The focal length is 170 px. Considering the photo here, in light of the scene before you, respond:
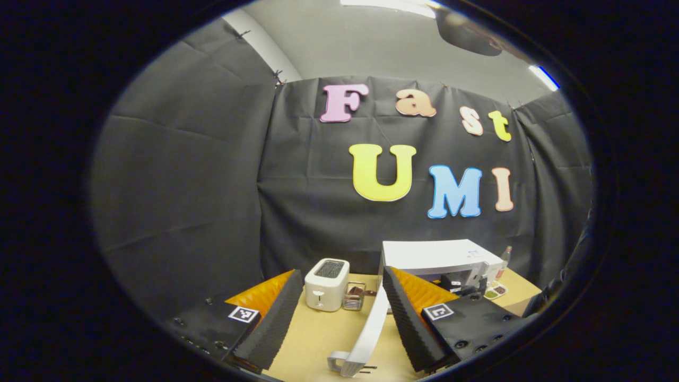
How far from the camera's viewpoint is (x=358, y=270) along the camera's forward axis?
0.84 meters

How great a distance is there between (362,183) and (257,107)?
747mm

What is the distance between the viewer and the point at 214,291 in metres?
0.48

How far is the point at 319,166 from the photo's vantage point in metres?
0.86

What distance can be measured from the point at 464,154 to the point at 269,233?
49.30 inches

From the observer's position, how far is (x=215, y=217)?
55.8 cm

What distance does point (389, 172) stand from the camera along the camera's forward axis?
83.1 centimetres

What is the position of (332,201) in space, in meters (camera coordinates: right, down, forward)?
(-0.032, 0.038, 0.839)

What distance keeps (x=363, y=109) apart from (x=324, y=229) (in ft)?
2.63

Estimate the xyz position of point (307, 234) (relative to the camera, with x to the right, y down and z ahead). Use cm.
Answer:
(-16.4, 23.9, 86.9)

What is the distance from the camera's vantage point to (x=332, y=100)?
888 mm

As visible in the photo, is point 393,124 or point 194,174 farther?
point 393,124

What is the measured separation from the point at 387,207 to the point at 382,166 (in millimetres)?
237

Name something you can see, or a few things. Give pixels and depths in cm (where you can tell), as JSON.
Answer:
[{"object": "small glass box", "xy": [354, 296]}, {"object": "white microwave door", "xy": [366, 331]}, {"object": "wooden table", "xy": [318, 339]}, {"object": "white toaster", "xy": [327, 284], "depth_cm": 49.0}, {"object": "bottle", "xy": [504, 260]}]

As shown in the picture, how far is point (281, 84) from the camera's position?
89.6 cm

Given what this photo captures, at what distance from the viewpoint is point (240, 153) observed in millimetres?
682

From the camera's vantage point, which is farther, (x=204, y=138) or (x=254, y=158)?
(x=254, y=158)

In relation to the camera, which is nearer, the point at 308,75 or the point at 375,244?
the point at 375,244
